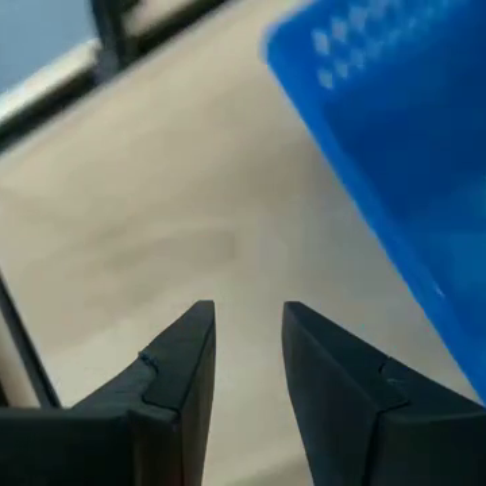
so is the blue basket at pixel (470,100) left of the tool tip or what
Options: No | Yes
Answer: No
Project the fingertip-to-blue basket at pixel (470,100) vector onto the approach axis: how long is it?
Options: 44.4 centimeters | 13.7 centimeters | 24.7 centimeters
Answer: 13.7 centimeters
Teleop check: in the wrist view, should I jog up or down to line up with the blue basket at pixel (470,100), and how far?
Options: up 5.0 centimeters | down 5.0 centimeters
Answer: up 5.0 centimeters
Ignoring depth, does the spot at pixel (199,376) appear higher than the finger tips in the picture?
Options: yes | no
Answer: no
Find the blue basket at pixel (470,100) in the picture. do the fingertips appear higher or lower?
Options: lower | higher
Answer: lower
